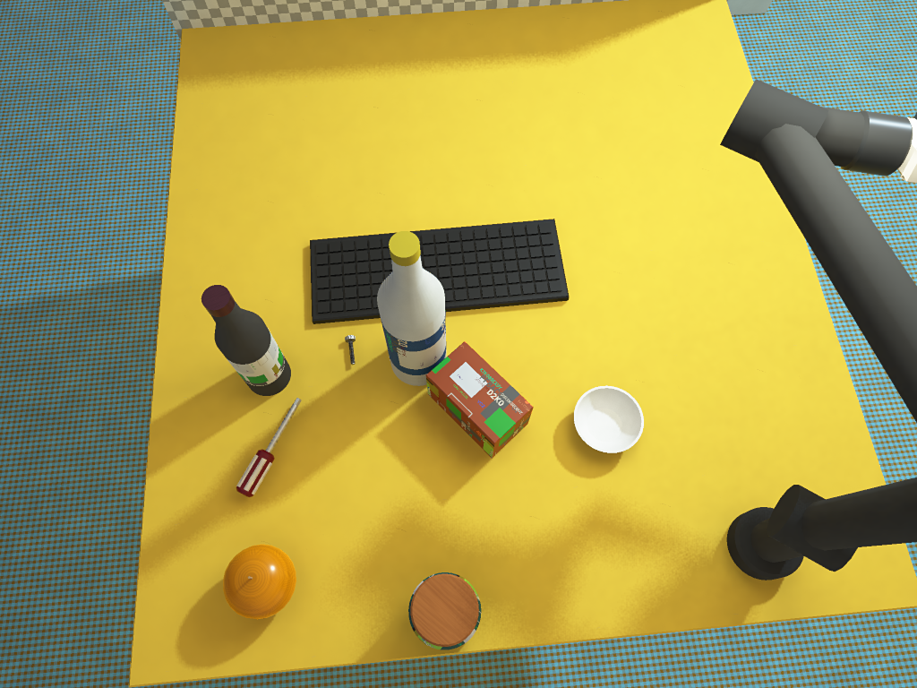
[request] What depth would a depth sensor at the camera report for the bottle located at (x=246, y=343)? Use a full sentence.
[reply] The bottle located at (x=246, y=343) sits 31.8 in from the camera.
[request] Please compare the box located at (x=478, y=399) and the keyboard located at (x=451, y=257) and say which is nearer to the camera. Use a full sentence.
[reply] Of the box located at (x=478, y=399) and the keyboard located at (x=451, y=257), the camera is closer to the box.
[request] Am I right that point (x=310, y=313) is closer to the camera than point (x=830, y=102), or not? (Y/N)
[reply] Y.
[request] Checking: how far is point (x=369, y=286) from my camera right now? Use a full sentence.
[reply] Looking through the camera, point (x=369, y=286) is about 39.0 in away.
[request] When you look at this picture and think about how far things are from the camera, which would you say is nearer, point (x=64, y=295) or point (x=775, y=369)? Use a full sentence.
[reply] Comparing point (x=64, y=295) and point (x=775, y=369), the smaller distance from the camera belongs to point (x=775, y=369).
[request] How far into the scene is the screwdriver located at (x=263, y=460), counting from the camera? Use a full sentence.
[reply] The camera is separated from the screwdriver located at (x=263, y=460) by 34.9 in.
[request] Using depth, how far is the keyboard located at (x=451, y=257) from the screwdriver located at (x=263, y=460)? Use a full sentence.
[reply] The distance of the keyboard located at (x=451, y=257) from the screwdriver located at (x=263, y=460) is about 14.8 in.
